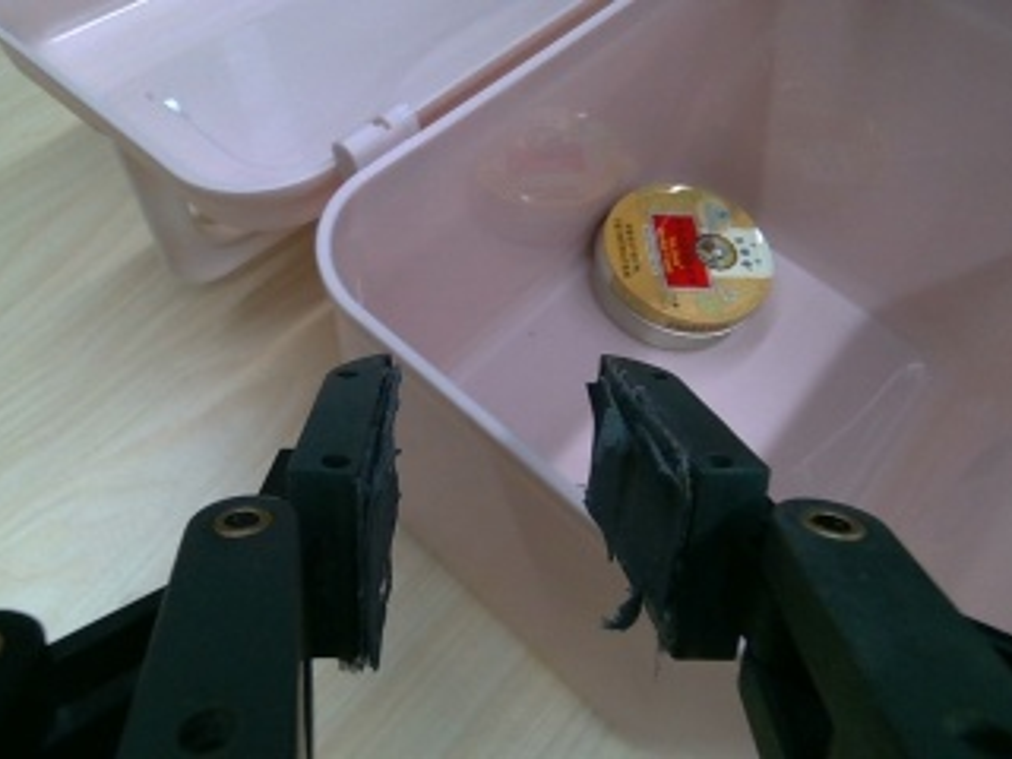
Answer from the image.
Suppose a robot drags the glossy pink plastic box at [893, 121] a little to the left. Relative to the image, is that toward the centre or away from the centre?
toward the centre
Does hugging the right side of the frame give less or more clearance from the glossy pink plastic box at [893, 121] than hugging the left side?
less
